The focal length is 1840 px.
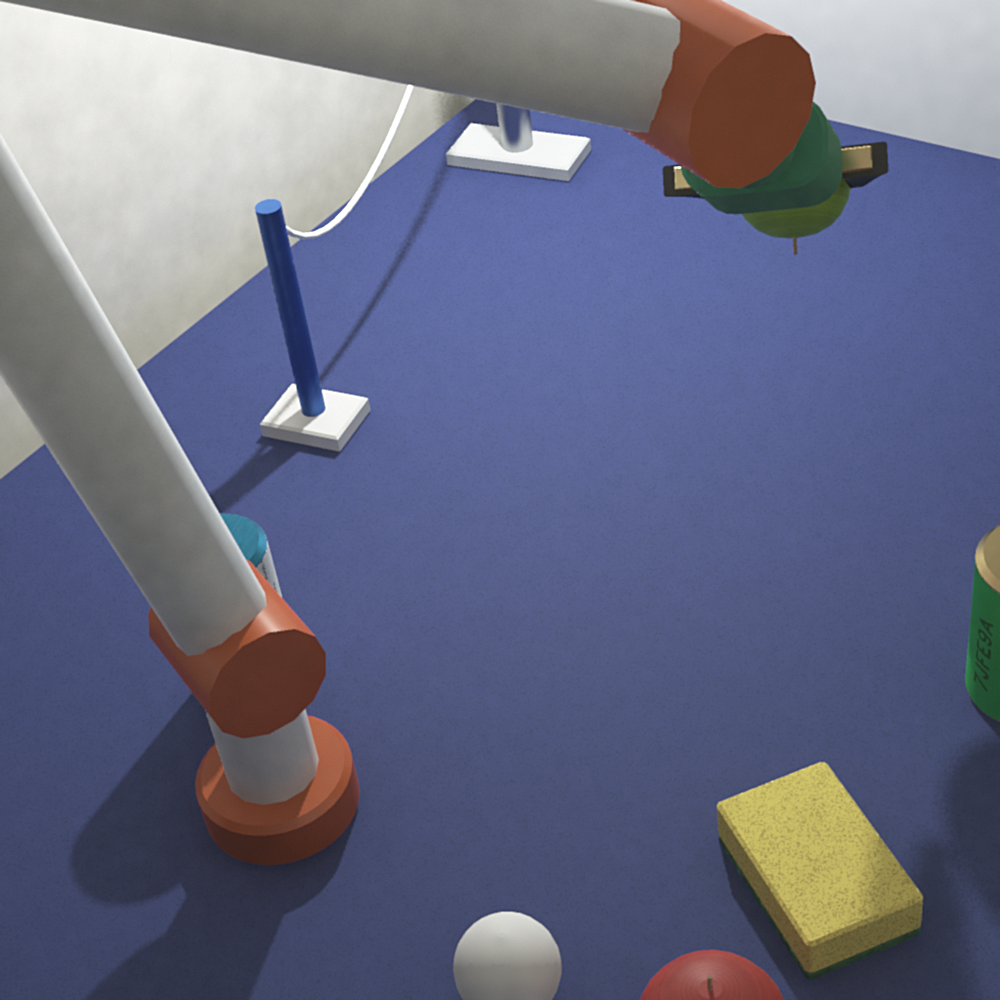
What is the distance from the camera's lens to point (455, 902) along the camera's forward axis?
1.03 m

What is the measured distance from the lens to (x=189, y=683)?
98.6cm

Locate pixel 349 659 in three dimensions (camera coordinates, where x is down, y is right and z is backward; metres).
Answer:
(0.103, -0.097, -1.188)

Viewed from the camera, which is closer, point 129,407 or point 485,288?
point 129,407

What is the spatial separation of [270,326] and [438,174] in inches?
9.76

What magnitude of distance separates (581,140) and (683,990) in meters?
0.91

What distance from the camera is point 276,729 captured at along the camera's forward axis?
1006 millimetres

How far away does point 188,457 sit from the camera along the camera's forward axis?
136.5cm

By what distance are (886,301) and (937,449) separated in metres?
0.18

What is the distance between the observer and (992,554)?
1.04 meters

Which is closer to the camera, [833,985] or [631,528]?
[833,985]

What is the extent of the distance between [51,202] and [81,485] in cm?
56.9

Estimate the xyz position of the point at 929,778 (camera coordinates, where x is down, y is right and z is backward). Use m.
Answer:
(0.161, 0.249, -1.063)

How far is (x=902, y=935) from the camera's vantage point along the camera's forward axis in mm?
979

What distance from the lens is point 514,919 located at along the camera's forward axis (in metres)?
0.96

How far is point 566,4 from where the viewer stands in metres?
0.77

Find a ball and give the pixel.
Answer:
(507, 960)
